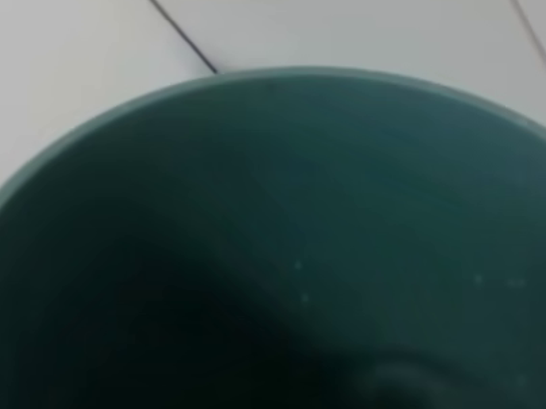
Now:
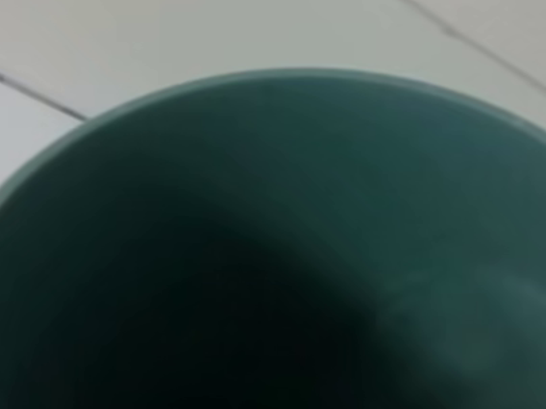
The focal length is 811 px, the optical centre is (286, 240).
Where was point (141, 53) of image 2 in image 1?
out of view
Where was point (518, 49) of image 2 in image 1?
out of view
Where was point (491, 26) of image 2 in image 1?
out of view
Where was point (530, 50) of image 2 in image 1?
out of view
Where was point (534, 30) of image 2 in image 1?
out of view
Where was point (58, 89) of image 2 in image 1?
out of view
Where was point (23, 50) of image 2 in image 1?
out of view
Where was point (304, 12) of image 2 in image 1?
out of view
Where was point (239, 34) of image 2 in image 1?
out of view
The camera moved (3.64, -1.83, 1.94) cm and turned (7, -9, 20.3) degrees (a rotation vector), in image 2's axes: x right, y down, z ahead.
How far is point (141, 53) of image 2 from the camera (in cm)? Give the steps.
Same point in image 1: out of view, so can't triangulate
Depth ≈ 38.2 cm
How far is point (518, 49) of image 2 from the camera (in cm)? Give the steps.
Same point in image 1: out of view, so can't triangulate
Depth ≈ 27.8 cm
